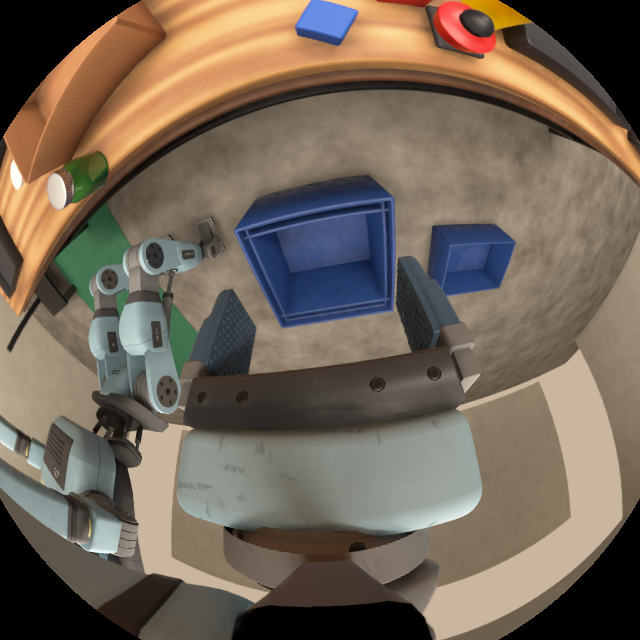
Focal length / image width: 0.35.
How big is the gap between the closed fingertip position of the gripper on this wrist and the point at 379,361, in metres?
0.073

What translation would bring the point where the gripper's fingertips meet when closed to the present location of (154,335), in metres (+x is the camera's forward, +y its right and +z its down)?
(0.422, -0.514, 0.063)

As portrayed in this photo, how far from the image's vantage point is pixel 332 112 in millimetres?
632

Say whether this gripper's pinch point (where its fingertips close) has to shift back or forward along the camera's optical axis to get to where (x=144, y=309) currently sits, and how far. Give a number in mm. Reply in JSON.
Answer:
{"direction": "forward", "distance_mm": 396}

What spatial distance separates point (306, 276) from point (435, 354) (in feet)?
3.883

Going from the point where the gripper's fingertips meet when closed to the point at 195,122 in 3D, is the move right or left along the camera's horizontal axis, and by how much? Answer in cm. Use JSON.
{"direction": "left", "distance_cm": 17.1}

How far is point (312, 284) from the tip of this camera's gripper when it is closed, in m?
1.040

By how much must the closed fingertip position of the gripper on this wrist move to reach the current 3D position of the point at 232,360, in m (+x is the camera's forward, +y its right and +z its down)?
(-0.020, -0.046, 0.036)

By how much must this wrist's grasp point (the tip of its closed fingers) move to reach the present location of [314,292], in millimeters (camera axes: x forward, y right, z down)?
(979, -27, -125)

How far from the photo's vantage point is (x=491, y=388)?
3.264 metres

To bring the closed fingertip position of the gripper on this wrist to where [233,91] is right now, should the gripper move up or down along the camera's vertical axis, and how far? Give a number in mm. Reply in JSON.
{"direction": "up", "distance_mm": 252}

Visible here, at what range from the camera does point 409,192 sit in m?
0.910

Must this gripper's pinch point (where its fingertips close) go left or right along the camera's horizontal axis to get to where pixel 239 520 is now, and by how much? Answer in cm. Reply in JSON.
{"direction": "left", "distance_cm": 2.1}

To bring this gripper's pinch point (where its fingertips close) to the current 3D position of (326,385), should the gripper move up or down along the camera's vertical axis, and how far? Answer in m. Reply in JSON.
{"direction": "down", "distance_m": 0.034}

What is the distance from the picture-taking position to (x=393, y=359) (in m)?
0.065

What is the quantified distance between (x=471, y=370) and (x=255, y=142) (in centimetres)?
108.3

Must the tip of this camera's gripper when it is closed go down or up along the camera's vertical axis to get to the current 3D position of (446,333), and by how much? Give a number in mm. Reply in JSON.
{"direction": "down", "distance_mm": 19}

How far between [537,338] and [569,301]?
747 millimetres

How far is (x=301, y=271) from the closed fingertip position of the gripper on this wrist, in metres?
1.161

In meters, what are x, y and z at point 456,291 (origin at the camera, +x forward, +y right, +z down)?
(1.146, 0.820, -0.171)
